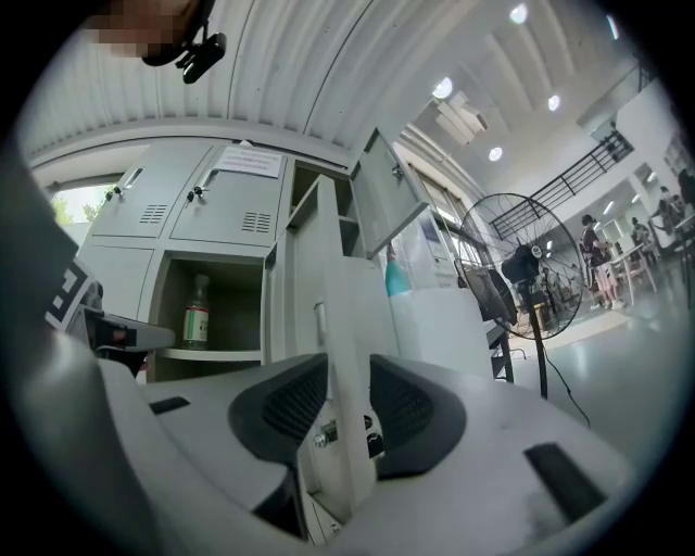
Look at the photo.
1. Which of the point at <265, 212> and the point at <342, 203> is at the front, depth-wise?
point at <265, 212>
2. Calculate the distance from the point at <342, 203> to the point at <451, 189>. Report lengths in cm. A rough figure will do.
543
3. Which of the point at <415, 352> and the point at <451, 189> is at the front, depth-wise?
point at <415, 352>
